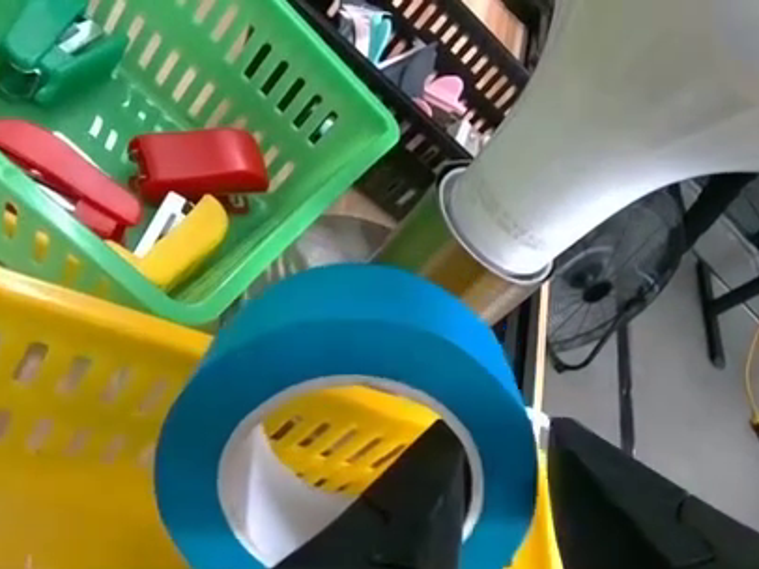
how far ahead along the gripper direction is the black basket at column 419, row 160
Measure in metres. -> It's 0.149 metres.
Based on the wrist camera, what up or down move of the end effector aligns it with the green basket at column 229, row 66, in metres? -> Offset is 0.070 metres up.
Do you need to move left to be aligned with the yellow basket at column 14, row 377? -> yes
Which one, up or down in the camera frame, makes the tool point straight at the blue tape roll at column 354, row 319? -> In the picture, up.
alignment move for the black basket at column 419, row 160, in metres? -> 0.025 metres to the left and 0.038 metres up in the gripper frame.
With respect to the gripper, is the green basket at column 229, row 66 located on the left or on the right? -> For the green basket at column 229, row 66, it's left.
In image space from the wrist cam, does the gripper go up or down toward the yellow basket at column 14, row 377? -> In the picture, up.
